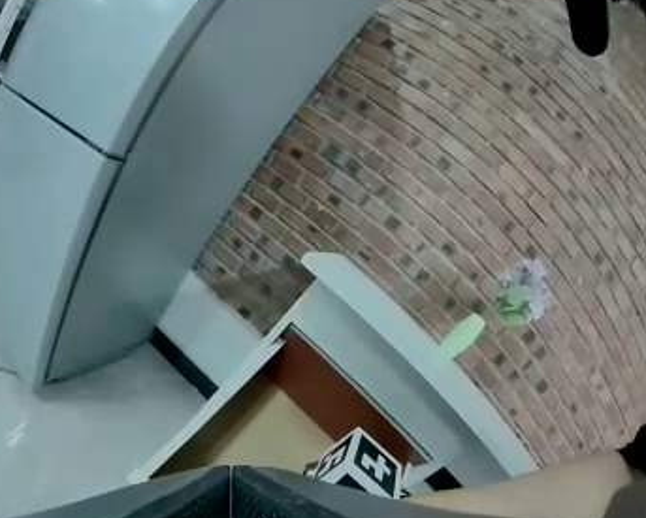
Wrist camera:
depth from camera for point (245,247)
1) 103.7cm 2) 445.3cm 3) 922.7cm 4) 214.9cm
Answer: 1
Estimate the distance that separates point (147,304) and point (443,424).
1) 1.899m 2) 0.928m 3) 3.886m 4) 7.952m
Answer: 2
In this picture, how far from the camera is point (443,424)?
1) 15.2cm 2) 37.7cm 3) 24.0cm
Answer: 2
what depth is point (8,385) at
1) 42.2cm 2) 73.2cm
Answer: 1
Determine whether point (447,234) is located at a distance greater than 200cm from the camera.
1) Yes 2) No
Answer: 2
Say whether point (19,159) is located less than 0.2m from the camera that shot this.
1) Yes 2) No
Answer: 2
